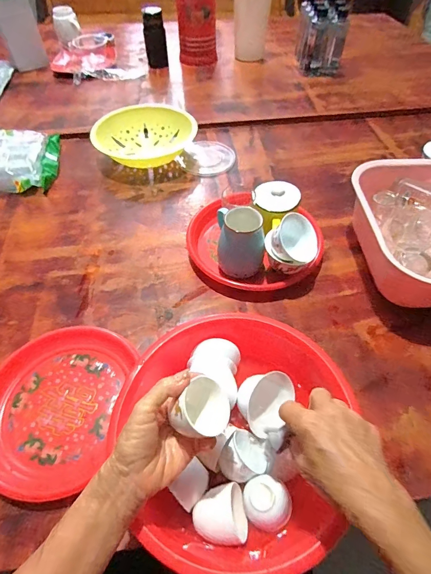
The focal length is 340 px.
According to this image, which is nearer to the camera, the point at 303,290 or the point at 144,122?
the point at 303,290

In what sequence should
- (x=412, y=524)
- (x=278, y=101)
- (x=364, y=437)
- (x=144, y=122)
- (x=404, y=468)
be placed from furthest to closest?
(x=278, y=101) → (x=144, y=122) → (x=404, y=468) → (x=364, y=437) → (x=412, y=524)

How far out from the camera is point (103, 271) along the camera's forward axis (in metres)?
0.631

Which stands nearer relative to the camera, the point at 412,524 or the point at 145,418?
the point at 412,524

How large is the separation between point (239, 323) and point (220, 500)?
210 millimetres

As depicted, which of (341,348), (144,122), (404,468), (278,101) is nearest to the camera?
(404,468)

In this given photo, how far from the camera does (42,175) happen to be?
0.763 meters

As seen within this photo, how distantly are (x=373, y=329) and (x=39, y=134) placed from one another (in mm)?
876

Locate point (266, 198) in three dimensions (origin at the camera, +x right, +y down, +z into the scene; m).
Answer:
(0.094, -0.161, 0.615)

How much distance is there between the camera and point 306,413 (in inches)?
11.78

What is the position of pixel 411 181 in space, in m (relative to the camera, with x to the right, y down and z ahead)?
(0.358, -0.193, 0.615)

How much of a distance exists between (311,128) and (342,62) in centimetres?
41.7

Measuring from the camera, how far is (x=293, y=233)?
0.579 meters

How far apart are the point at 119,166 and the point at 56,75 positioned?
0.604 m

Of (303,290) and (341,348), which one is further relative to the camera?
(303,290)

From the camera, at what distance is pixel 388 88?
1016mm

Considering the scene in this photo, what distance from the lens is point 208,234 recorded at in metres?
0.673

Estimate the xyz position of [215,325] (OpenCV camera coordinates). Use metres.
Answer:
(0.000, 0.054, 0.474)

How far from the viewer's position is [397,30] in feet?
4.470

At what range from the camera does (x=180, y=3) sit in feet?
3.404

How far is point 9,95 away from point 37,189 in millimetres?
483

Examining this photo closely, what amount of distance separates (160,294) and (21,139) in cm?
55.1

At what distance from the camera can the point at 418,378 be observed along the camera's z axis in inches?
19.52
